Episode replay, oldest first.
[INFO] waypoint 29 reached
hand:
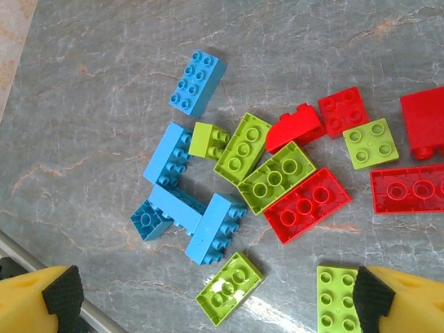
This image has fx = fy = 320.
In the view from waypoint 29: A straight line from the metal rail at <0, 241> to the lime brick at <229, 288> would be 15.3 inches long.
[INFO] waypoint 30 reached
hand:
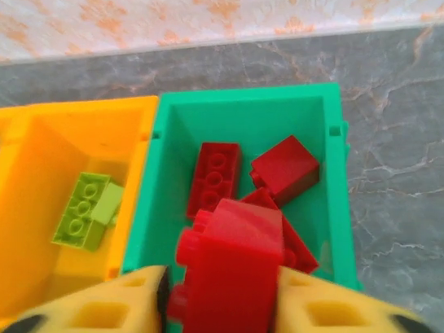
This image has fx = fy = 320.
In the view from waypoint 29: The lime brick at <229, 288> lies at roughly 11.5 inches from the camera.
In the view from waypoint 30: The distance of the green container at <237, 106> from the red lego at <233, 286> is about 6.2 inches.
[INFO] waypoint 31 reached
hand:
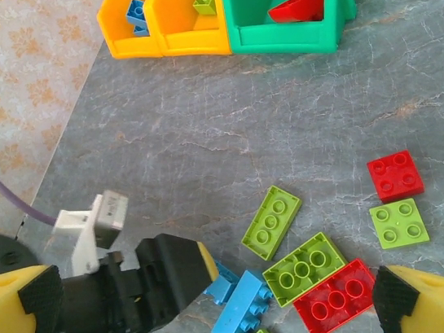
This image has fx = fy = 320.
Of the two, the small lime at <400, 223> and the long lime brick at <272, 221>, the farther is the long lime brick.
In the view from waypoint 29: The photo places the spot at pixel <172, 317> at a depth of 12.7 inches.
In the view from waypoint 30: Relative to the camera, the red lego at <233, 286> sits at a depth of 2.9 inches.
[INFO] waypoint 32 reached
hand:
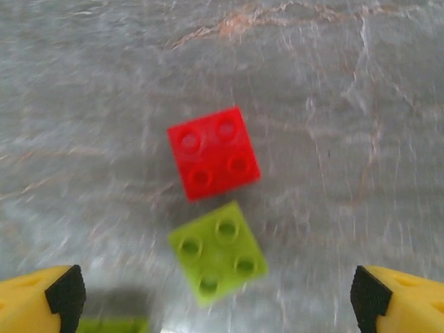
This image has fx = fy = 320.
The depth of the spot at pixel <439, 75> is 6.0 inches.
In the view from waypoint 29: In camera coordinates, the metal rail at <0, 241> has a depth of 18.7 inches.
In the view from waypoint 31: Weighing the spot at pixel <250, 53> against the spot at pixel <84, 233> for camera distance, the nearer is the spot at pixel <84, 233>.
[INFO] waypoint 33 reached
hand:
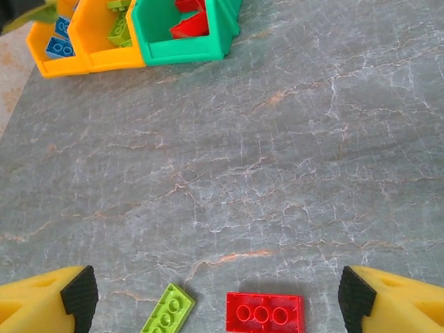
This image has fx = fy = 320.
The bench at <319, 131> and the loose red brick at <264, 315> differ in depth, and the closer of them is the loose red brick.
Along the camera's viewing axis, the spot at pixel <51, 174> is 19.4 inches out.
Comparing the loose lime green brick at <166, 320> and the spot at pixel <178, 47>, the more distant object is the spot at pixel <178, 47>.
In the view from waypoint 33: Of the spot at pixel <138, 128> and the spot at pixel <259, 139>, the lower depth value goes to the spot at pixel <259, 139>.
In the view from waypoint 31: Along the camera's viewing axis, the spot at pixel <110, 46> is 19.6 inches out.
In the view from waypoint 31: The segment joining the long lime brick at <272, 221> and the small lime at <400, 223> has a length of 4.2 inches.
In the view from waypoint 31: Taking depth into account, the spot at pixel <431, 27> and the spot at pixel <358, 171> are 5.8 inches apart.
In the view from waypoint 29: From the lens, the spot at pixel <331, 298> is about 9.6 inches away.
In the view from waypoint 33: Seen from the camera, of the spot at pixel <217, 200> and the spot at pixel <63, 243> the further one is the spot at pixel <63, 243>.
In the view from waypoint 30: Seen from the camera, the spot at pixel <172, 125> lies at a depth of 8.7 inches.
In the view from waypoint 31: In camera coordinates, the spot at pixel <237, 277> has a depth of 11.8 inches.
